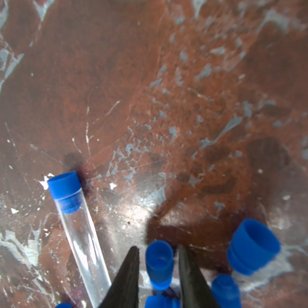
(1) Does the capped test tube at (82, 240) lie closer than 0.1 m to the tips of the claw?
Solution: Yes.
